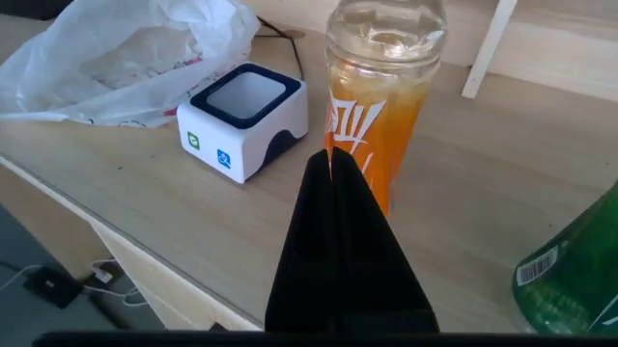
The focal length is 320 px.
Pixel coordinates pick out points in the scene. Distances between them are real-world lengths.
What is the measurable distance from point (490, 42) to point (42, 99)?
0.577m

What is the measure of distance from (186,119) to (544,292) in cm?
31.6

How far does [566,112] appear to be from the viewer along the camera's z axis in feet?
1.395

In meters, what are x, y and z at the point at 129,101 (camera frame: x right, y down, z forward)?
(-0.202, -0.083, 0.355)

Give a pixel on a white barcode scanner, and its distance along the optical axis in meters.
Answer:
[241, 120], 0.288 meters

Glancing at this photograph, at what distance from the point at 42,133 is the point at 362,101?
0.401 metres

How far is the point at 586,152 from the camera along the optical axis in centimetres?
36.8

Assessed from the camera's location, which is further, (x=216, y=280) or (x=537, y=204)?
(x=537, y=204)

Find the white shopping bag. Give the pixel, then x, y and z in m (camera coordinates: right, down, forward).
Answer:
(126,48), at (-0.308, -0.214, 0.529)

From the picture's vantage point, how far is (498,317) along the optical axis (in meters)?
0.233

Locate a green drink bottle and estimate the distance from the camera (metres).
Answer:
(579, 280), 0.175 metres

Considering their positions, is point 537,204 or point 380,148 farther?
point 537,204

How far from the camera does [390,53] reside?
0.165m

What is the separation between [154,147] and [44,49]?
0.249m

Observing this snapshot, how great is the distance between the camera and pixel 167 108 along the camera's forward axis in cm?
36.8

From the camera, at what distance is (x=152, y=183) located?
317 millimetres

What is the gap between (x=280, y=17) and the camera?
654 mm

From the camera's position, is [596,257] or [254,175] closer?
[596,257]

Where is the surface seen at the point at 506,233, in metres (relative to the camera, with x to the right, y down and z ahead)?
(0.179, 0.053, 0.284)

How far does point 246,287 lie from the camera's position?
243mm

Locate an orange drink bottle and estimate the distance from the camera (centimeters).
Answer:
(381, 87), 17.3 centimeters
